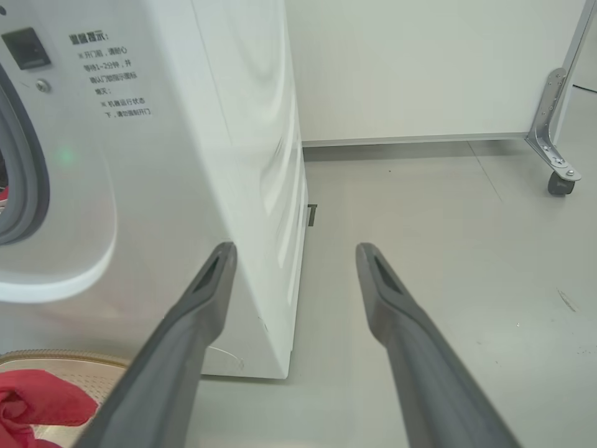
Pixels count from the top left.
The estimated depth of the castor at <559, 183> from the camera is 73.6 centimetres.
The distance from the camera to pixel <570, 130> is 99.7 centimetres.
Measured from the camera, the white panel at <414, 61> is 75.9 centimetres away.
Of pixel <586, 88> and pixel <546, 274>, the more remote from the camera is pixel <586, 88>.
In this photo, of pixel <505, 396> and pixel <185, 244>, the one closer to the camera is pixel <185, 244>.
The white panel at <414, 61> and the castor at <559, 183> are 44.3 centimetres apart.
